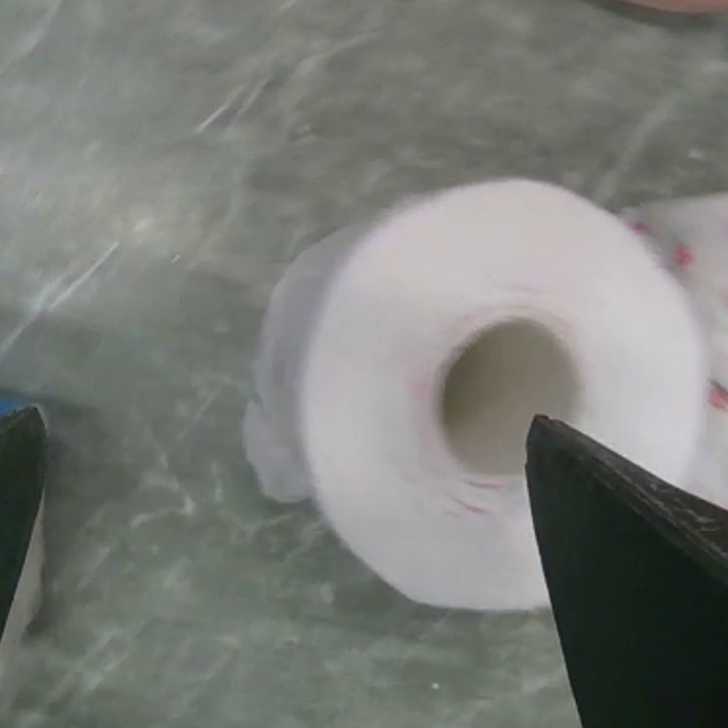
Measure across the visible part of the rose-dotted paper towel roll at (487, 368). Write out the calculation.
Actual size ~ 10.7 cm
Edge pixels: (328, 519), (631, 234)
Apparent size = sqrt((631 - 328)**2 + (519 - 234)**2) = 416 px
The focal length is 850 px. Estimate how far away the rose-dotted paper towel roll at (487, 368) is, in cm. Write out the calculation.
Depth = focal length * actual size / apparent size = 850 * 10.7 / 416 = 21.9 cm
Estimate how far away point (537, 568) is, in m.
0.22
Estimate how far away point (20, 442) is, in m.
0.14
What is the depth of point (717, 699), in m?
0.08
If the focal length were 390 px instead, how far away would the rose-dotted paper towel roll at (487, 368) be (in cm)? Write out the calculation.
Depth = focal length * actual size / apparent size = 390 * 10.7 / 416 = 10.0 cm
